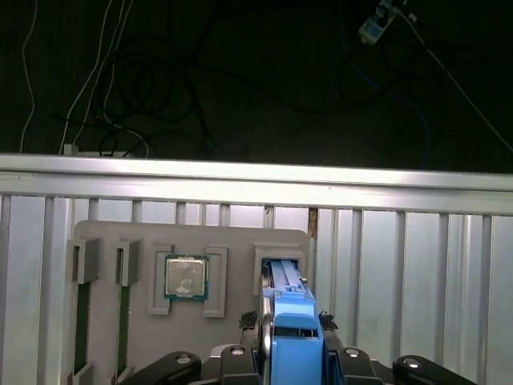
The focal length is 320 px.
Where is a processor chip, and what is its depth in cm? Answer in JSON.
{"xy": [186, 277], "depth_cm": 26.5}
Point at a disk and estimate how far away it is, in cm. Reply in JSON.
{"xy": [288, 293], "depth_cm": 15.2}
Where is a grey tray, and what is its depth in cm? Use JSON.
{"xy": [121, 233], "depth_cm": 27.6}
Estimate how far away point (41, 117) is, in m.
1.14
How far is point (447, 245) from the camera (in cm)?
28.8
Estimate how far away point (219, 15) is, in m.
1.11
